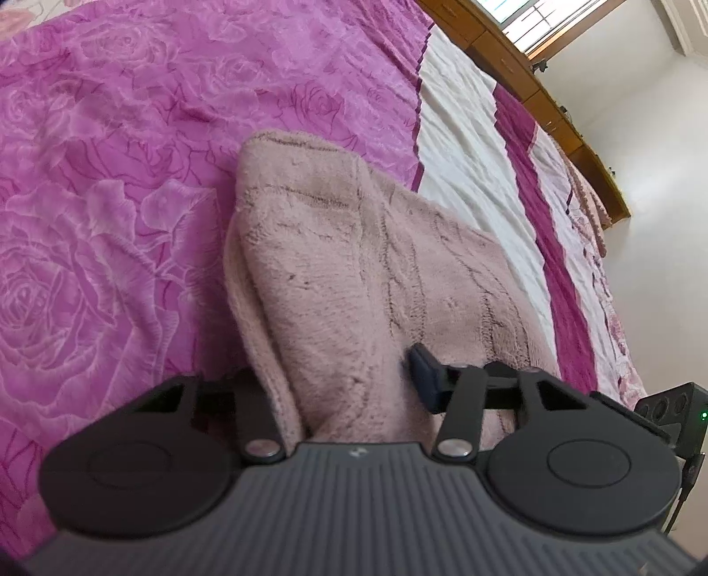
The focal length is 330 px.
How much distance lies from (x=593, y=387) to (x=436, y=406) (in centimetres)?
51.0

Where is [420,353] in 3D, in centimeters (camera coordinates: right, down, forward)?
(2.5, 3.2, 12.7)

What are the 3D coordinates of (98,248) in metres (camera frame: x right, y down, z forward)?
(-0.114, -0.011, 0.111)

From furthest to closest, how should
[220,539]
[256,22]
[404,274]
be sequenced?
1. [256,22]
2. [404,274]
3. [220,539]

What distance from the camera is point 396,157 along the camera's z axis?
0.326 metres

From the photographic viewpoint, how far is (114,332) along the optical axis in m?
0.104

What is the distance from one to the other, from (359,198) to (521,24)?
2.953 m

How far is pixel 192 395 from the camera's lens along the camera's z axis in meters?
0.077

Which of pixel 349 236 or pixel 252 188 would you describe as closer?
pixel 252 188

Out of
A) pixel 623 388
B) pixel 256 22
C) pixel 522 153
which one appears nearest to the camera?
pixel 256 22

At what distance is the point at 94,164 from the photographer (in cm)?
12.3

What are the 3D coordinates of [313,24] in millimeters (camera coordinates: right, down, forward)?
(-68, -383, 396)

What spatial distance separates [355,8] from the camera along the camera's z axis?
1.809 feet

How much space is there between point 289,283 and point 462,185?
1.151 ft

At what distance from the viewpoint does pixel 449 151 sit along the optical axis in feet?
1.448

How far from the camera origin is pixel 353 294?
12.6 cm

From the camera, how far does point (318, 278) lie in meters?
0.121

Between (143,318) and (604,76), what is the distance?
3.341m

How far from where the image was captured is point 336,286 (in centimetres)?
12.4

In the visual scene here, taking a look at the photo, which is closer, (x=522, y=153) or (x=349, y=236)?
(x=349, y=236)

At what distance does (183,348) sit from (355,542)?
4.25 inches

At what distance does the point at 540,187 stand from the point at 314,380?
88.8cm

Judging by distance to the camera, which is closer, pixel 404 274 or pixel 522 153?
pixel 404 274
